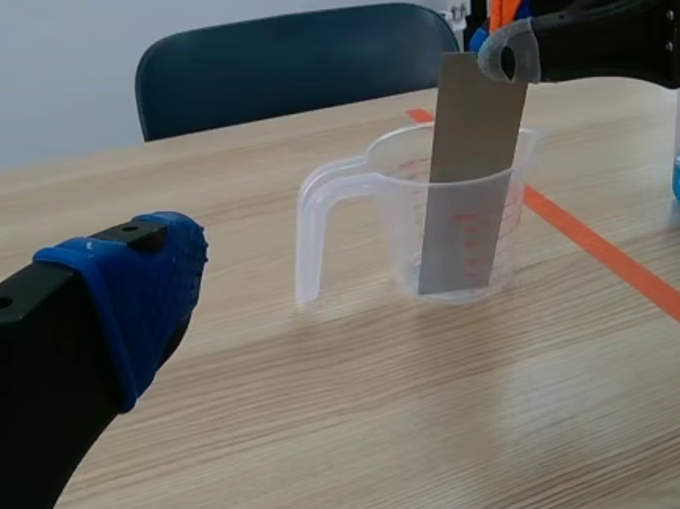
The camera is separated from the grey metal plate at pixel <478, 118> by 0.282 m.
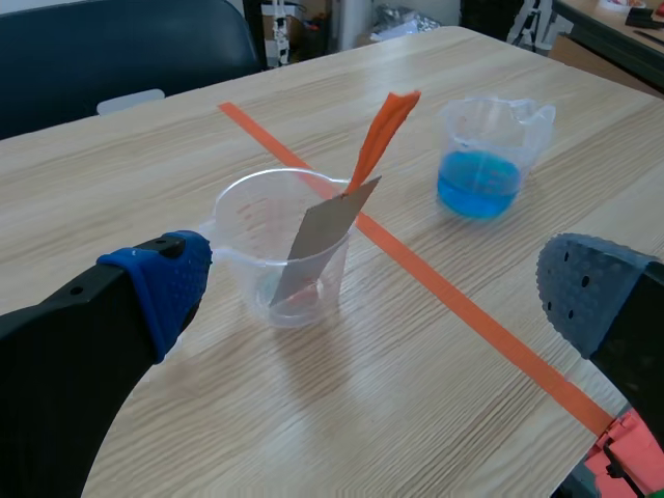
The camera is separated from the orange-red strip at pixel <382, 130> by 0.153 m.
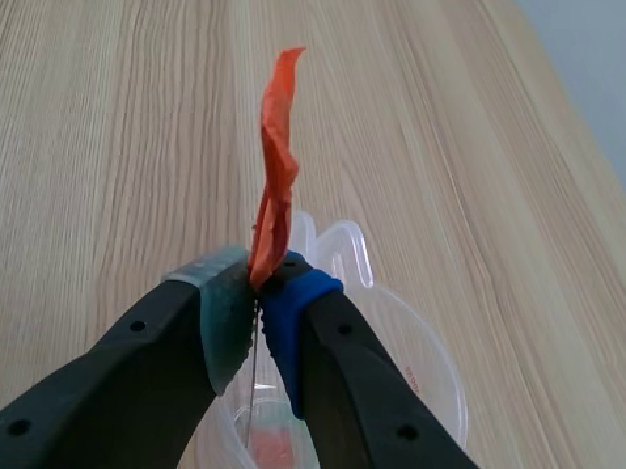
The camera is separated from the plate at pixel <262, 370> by 0.260 m.
